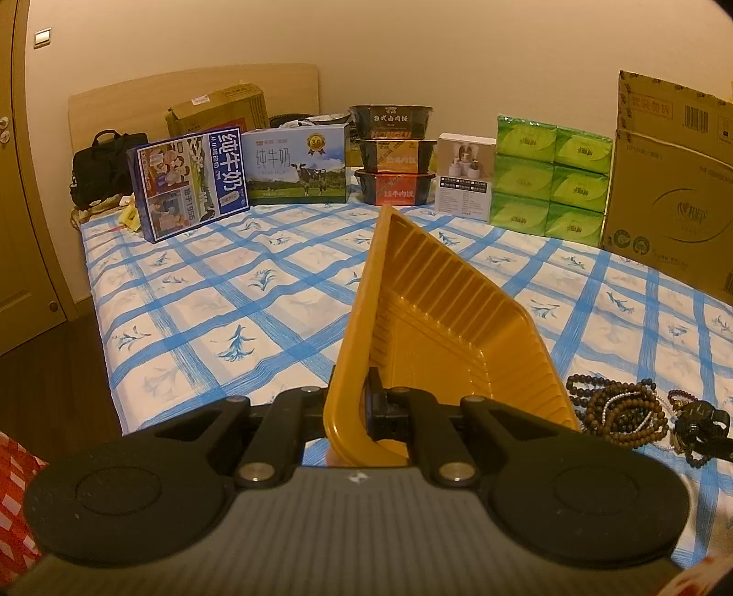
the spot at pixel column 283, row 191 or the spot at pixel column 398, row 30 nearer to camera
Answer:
The spot at pixel column 283, row 191.
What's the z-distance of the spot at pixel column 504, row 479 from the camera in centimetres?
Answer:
5.3 cm.
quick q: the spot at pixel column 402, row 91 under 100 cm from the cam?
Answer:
No.
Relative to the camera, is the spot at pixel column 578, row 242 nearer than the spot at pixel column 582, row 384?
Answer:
No.
